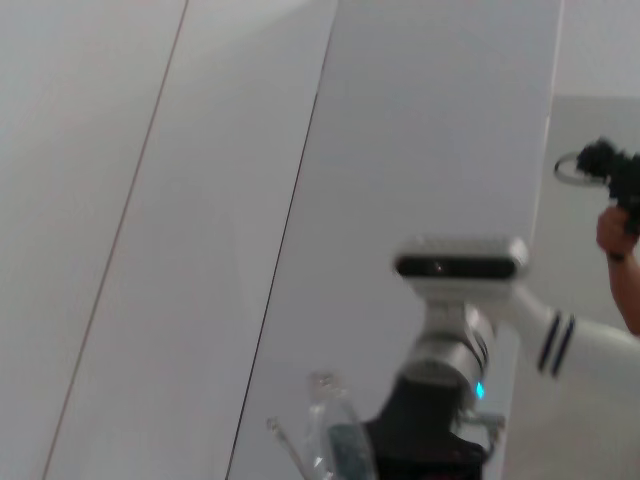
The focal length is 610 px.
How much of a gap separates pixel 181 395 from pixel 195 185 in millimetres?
273

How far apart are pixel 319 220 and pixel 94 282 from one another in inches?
19.09

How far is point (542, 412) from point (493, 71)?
3.643 ft

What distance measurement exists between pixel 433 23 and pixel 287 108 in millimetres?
315

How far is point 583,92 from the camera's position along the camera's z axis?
6.714 feet

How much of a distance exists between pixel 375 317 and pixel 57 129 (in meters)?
0.577

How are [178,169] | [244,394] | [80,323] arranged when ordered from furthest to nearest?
1. [244,394]
2. [178,169]
3. [80,323]

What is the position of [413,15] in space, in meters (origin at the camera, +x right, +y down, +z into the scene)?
(0.177, -0.402, 1.084)

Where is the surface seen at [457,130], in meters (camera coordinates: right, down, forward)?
(0.240, -0.187, 1.017)

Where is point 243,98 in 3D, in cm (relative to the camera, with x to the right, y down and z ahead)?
(-9.7, -20.1, 84.7)

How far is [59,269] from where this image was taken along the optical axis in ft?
1.851

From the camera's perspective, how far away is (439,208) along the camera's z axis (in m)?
0.990

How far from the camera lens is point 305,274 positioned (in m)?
1.014

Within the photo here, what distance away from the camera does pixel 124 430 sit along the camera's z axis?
27.06 inches

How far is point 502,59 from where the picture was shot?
1031 mm

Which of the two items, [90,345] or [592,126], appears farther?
[592,126]

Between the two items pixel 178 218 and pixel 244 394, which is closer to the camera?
pixel 178 218

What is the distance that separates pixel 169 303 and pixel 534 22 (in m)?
0.765

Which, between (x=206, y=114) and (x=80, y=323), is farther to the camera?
(x=206, y=114)

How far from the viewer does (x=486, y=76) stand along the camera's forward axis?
102.9 centimetres

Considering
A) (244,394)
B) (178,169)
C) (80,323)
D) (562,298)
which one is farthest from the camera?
(562,298)

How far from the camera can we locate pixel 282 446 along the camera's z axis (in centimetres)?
93.9

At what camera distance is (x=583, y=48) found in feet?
6.841
